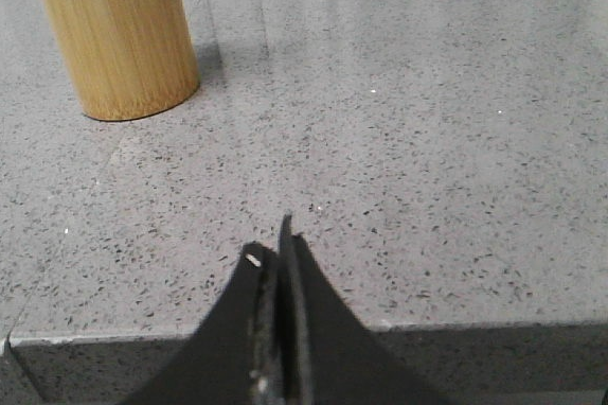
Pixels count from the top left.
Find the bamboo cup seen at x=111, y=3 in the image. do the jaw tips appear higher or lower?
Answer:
In the image, the jaw tips appear lower than the bamboo cup seen at x=111, y=3.
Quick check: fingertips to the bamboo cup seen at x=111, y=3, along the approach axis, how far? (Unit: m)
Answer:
0.196 metres from the fingertips.
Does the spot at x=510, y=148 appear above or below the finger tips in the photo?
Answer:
The spot at x=510, y=148 appears above the finger tips in the photo.
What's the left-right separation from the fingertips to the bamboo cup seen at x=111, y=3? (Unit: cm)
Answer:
8.9 centimetres left.
